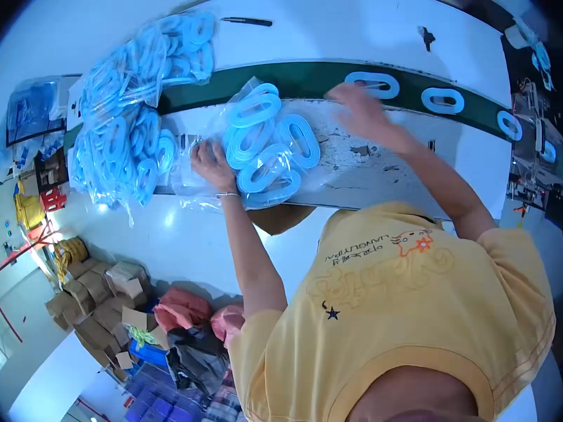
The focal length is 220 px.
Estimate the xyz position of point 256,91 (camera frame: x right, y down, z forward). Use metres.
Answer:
(-0.053, -0.258, 0.417)

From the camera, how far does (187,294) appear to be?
75.09 inches

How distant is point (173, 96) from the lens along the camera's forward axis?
1.692 feet

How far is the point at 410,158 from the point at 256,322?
35.9cm

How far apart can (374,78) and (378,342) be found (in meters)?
0.47

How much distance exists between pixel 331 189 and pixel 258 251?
0.20 m

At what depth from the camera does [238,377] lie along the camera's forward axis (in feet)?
0.74

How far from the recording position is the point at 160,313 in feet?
5.42

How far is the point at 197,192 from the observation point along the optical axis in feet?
1.69

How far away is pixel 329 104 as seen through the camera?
16.41 inches

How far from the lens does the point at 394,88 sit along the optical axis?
370 millimetres

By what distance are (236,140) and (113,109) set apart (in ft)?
1.20

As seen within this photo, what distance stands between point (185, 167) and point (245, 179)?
202 mm

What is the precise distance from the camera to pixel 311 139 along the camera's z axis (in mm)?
435

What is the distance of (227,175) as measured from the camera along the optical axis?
1.555ft

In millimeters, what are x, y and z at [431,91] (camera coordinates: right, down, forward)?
(340, -279, 351)

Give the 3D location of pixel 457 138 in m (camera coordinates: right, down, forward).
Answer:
(0.386, -0.166, 0.343)
